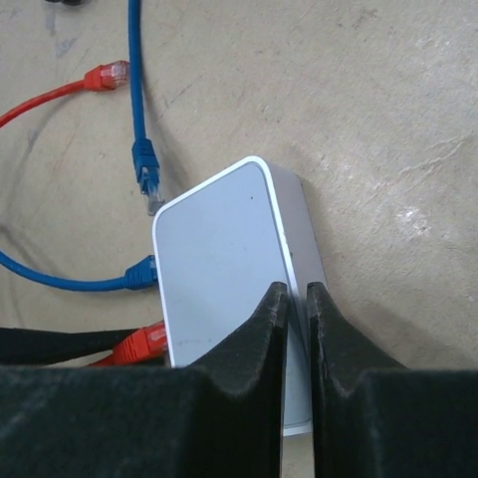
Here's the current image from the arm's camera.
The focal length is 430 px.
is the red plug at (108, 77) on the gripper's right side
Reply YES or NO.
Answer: NO.
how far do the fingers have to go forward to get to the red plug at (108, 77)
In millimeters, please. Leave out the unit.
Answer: 169
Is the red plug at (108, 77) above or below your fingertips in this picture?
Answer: Above.
